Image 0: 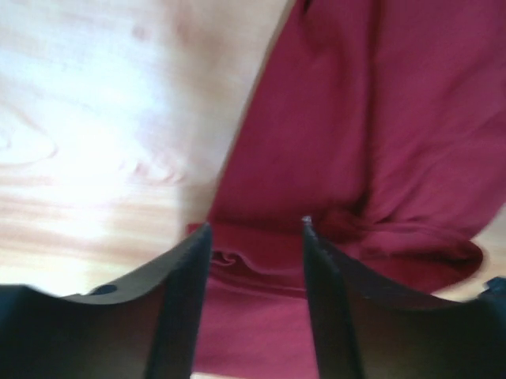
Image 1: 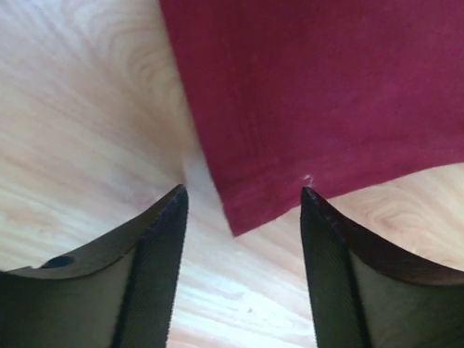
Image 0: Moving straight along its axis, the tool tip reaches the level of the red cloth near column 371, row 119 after 6.8cm.
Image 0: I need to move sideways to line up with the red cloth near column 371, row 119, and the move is 6.7cm right.
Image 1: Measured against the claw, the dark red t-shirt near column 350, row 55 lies right.
